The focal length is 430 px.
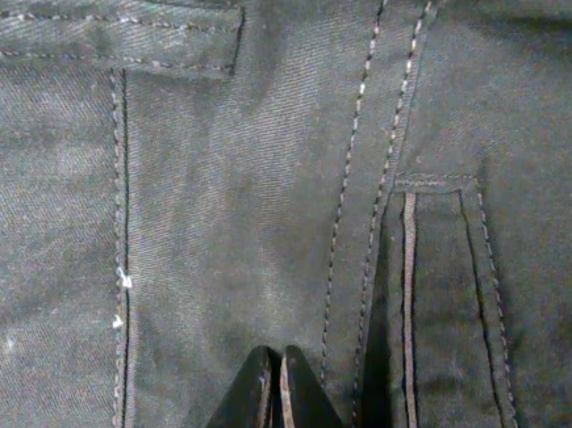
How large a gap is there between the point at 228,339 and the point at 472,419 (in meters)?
0.067

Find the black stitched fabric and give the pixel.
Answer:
[251,177]

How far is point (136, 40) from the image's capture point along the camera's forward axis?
9.3 cm

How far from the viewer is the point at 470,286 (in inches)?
4.34

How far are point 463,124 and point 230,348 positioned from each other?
81 millimetres

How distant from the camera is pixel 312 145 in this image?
0.101 m

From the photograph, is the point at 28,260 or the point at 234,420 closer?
the point at 234,420

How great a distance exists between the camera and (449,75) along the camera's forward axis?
102 millimetres

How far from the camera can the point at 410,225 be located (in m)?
0.107

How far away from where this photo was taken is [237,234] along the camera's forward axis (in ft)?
0.340

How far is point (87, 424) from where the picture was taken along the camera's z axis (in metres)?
0.103

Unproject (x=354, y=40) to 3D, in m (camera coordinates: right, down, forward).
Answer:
(0.016, -0.040, 0.098)

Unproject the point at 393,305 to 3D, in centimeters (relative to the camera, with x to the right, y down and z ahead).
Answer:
(2.7, 2.3, 10.8)

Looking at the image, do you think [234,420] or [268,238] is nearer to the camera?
[234,420]

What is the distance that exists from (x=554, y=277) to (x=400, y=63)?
70 millimetres

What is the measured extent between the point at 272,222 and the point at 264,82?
1.30 inches

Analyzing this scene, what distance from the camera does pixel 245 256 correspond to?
105mm
